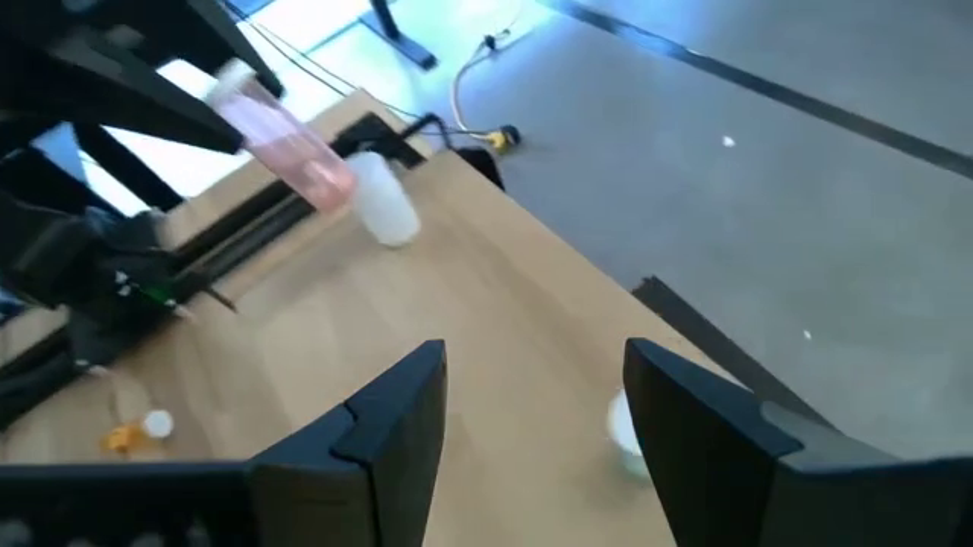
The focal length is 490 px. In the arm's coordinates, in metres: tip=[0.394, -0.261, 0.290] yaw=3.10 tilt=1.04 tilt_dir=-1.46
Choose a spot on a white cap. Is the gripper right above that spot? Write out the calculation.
White cap: pixel (234, 73)
Where the gripper would land: (600, 505)
Gap right in the picture ≈ -0.107 m
Gap up in the picture ≈ 0.122 m
Picture right, in the arm's axes = (cos(yaw), sin(yaw)) = (cos(3.10), sin(3.10)) = (-0.999, 0.042)
Picture up, in the arm's axes = (-sin(yaw), cos(yaw)) = (-0.042, -0.999)
Move = gap right * picture right + gap up * picture up = -0.107 * (-0.999, 0.042) + 0.122 * (-0.042, -0.999) = (0.102, -0.126) m
Target = tip + move = (0.394, -0.261) + (0.102, -0.126) = (0.496, -0.387) m
Distance to move = sqrt(0.102^2 + (-0.126)^2) = 0.162 m
Lined up (within 0.02 m)? 0.162 >= 0.02, so no
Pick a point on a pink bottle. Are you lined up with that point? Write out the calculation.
Pink bottle: pixel (285, 145)
Where the gripper would land: (600, 505)
Gap right in the picture ≈ -0.102 m
Gap up in the picture ≈ 0.113 m
Picture right, in the arm's axes = (cos(yaw), sin(yaw)) = (cos(3.10), sin(3.10)) = (-0.999, 0.042)
Picture up, in the arm's axes = (-sin(yaw), cos(yaw)) = (-0.042, -0.999)
Move = gap right * picture right + gap up * picture up = -0.102 * (-0.999, 0.042) + 0.113 * (-0.042, -0.999) = (0.097, -0.117) m
Target = tip + move = (0.394, -0.261) + (0.097, -0.117) = (0.491, -0.378) m
Distance to move = sqrt(0.097^2 + (-0.117)^2) = 0.152 m
Lined up (within 0.02 m)? 0.152 >= 0.02, so no
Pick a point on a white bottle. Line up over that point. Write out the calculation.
White bottle: pixel (383, 207)
Where the gripper would land: (600, 505)
Gap right in the picture ≈ -0.109 m
Gap up in the picture ≈ 0.171 m
Picture right, in the arm's axes = (cos(yaw), sin(yaw)) = (cos(3.10), sin(3.10)) = (-0.999, 0.042)
Picture up, in the arm's axes = (-sin(yaw), cos(yaw)) = (-0.042, -0.999)
Move = gap right * picture right + gap up * picture up = -0.109 * (-0.999, 0.042) + 0.171 * (-0.042, -0.999) = (0.102, -0.175) m
Target = tip + move = (0.394, -0.261) + (0.102, -0.175) = (0.496, -0.436) m
Distance to move = sqrt(0.102^2 + (-0.175)^2) = 0.203 m
Lined up to begin with (within 0.02 m)? 0.203 >= 0.02, so no
